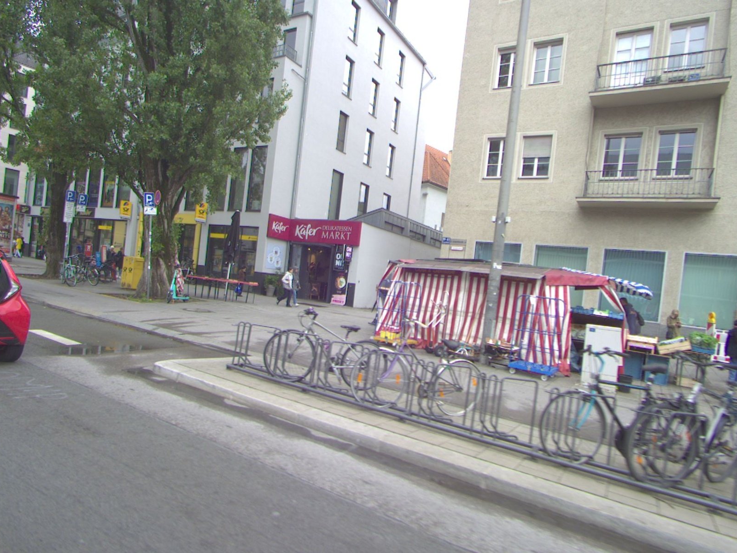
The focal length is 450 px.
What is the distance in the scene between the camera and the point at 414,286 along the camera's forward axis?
1149cm

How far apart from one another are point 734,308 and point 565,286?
10.1m

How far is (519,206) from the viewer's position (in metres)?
19.5

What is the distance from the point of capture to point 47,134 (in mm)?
15170

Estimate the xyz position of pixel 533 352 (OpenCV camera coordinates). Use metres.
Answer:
(3.49, 1.55, 9.52)

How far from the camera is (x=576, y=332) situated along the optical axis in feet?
33.8

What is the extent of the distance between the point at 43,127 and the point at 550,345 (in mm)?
17319

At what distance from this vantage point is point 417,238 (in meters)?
32.6

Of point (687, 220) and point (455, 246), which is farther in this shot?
point (455, 246)

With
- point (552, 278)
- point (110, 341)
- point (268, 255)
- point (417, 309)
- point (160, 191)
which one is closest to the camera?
point (110, 341)

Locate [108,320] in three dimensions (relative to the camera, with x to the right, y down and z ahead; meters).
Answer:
(-5.87, 0.96, 10.31)

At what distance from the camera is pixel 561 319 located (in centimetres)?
960

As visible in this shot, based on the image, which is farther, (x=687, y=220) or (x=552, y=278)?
(x=687, y=220)

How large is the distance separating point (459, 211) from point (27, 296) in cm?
1772

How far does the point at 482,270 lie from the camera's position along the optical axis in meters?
10.3

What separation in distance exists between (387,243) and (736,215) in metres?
15.5

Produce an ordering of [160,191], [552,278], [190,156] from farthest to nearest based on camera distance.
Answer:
1. [160,191]
2. [190,156]
3. [552,278]

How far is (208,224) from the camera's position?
88.8 ft

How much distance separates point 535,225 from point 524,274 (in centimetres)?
1023

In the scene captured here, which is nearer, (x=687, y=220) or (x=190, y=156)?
(x=190, y=156)

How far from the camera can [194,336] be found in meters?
9.11

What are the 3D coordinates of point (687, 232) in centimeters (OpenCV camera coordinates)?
(1147, -151, 1629)

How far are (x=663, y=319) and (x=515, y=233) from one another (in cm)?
631
